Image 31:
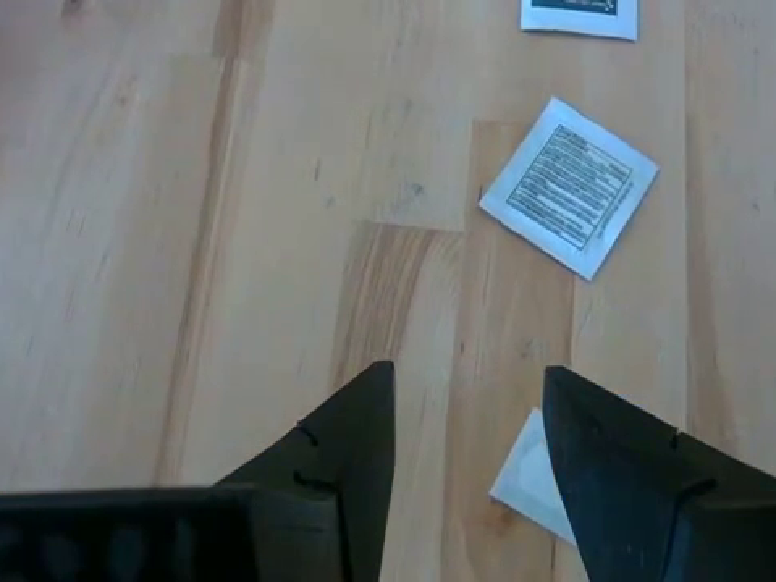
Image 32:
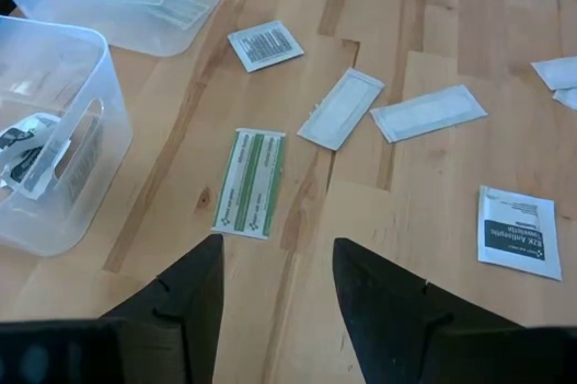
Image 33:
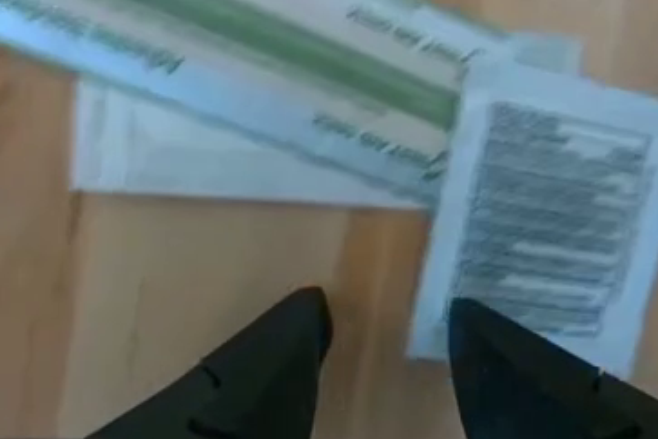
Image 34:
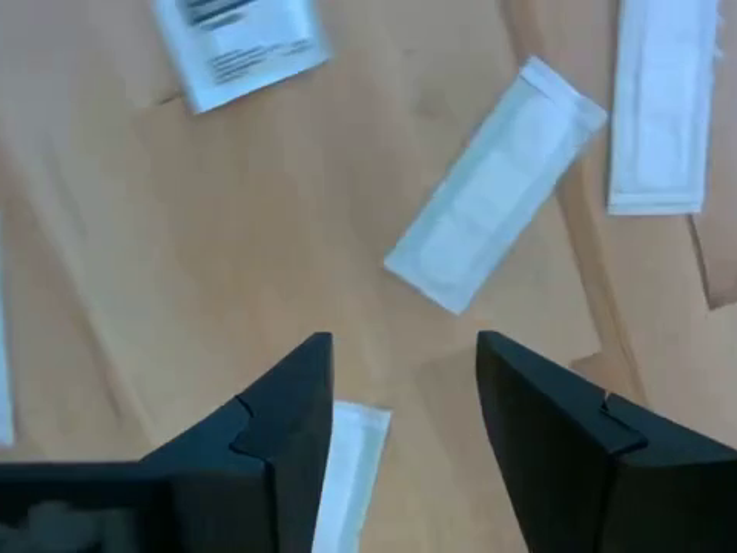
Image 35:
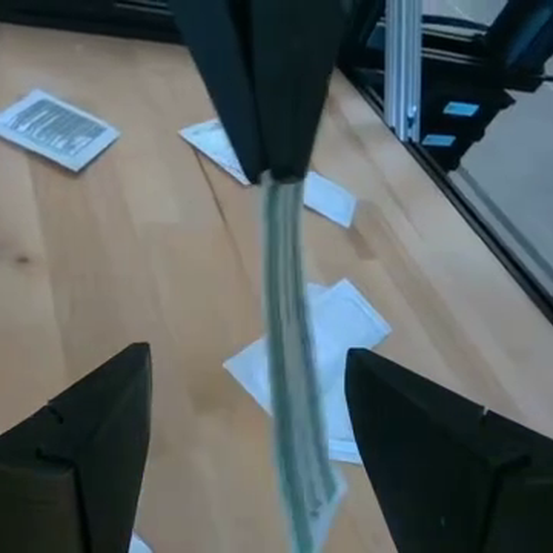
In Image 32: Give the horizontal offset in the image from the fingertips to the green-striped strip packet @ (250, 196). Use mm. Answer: Maybe 11 mm to the left.
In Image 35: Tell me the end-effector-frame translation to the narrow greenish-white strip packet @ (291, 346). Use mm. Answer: Should be 5 mm to the right, 11 mm up and 11 mm back.
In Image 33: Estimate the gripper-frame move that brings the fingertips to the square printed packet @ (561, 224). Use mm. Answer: It's 30 mm to the right, 22 mm up and 6 mm back.
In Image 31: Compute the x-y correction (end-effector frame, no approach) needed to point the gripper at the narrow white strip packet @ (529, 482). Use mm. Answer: Move 25 mm to the right and 68 mm down.
